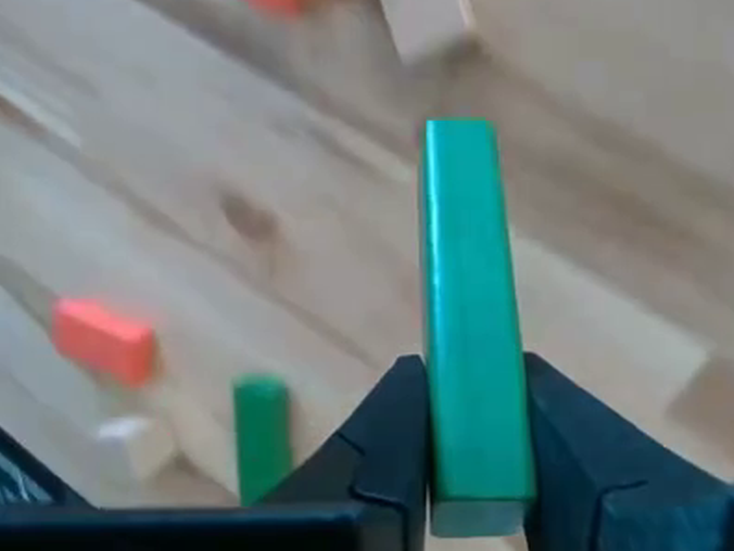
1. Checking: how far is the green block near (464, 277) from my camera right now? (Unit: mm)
96 millimetres
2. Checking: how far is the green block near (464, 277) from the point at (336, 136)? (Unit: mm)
184 millimetres
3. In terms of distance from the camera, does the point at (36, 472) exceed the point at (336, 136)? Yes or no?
Yes
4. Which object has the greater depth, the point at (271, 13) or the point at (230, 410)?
The point at (230, 410)
